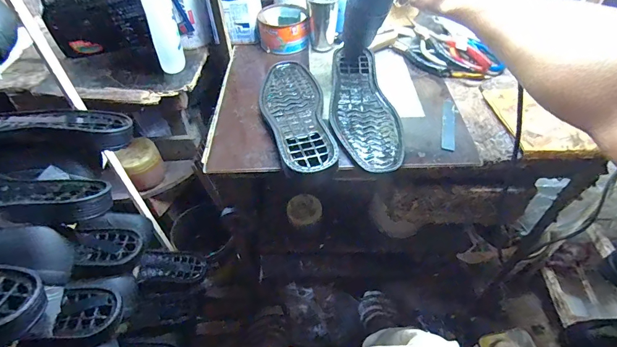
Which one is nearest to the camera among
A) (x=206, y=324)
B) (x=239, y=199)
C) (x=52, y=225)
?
(x=52, y=225)

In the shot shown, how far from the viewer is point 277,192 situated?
3.206ft

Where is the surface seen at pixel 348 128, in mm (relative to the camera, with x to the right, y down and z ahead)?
(63, -69, 538)

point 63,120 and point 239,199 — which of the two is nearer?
point 63,120

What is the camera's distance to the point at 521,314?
3.146 ft

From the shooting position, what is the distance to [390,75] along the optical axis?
2.210 feet

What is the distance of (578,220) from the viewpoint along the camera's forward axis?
76.1cm

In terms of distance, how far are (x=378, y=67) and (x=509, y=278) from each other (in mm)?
652

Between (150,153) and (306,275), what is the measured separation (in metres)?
0.507

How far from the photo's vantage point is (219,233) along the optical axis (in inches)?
36.94

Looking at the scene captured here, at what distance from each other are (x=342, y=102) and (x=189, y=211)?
0.562m

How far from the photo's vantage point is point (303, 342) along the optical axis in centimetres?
90.6

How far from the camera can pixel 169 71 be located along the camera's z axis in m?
0.700

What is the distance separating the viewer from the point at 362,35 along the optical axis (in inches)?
22.88

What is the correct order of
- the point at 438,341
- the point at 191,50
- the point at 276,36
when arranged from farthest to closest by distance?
the point at 191,50 > the point at 276,36 > the point at 438,341

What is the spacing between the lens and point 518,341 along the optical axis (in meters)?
0.694

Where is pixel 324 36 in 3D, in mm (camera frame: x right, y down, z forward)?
(32, -272, 690)

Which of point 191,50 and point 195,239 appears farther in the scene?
point 195,239

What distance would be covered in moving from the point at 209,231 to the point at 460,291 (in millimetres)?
692

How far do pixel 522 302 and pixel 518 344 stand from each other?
0.321 meters

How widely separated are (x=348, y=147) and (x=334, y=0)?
32.7 centimetres

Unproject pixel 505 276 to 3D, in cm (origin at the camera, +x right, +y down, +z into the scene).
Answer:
(51.0, 26.8, 90.4)
